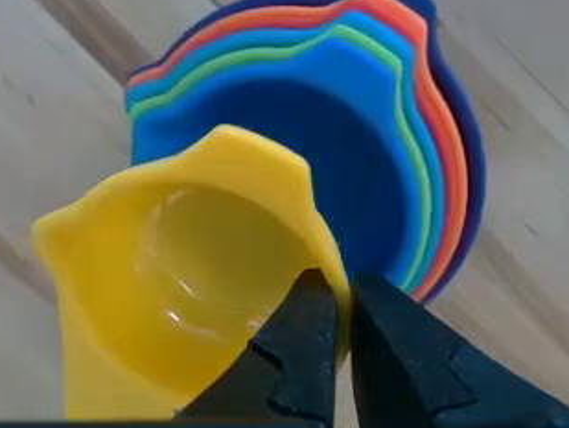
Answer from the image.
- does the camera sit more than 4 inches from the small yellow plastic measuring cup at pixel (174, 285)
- yes
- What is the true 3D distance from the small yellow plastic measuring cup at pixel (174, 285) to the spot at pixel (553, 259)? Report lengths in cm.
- It's about 12 centimeters.
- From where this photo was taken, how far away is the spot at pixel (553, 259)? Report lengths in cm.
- Roughly 19 centimeters from the viewpoint.
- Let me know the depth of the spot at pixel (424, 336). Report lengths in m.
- About 0.08 meters from the camera.
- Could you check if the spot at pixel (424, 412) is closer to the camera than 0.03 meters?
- no
